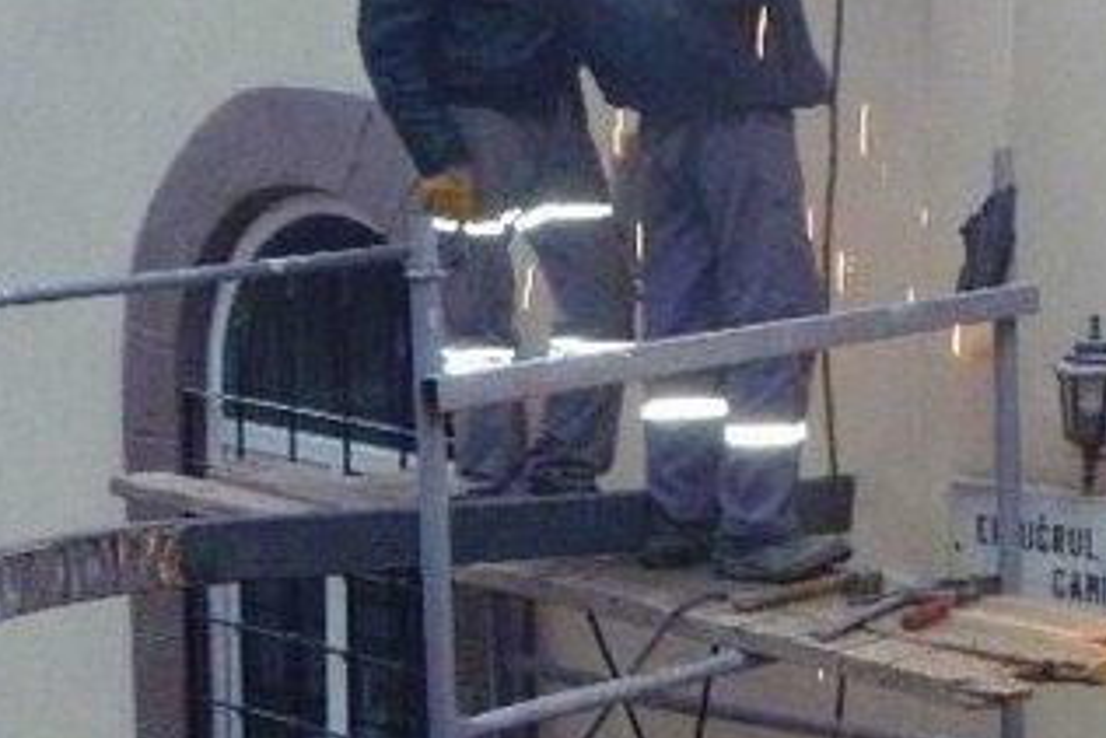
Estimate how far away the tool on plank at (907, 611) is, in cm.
703.1
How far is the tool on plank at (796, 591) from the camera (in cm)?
712.9
